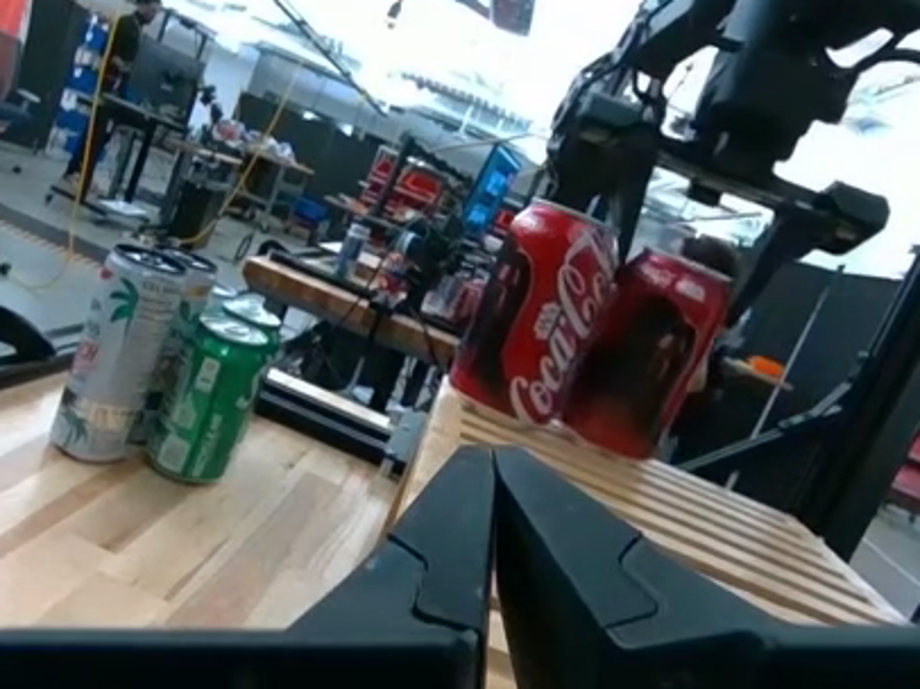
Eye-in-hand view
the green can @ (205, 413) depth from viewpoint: 55.9 cm
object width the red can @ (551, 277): 7.0 cm
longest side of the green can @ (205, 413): 13.1 cm
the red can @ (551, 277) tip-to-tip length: 12.4 cm
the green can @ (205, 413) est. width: 6.1 cm
